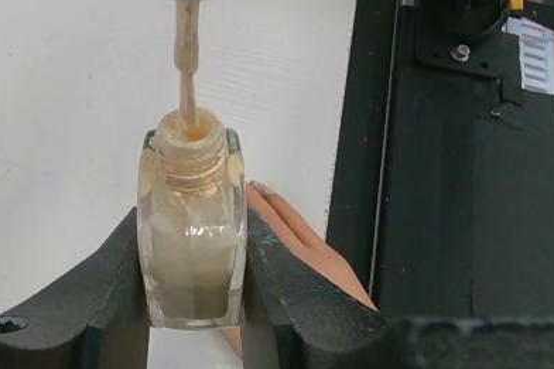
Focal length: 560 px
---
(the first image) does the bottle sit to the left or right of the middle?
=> left
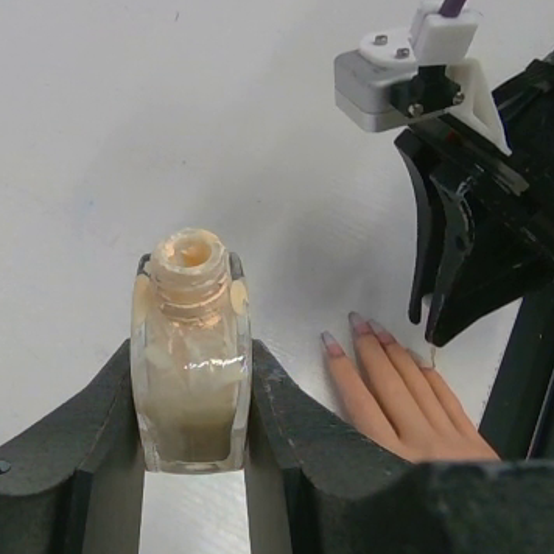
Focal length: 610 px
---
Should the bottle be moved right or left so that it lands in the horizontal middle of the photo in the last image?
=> right
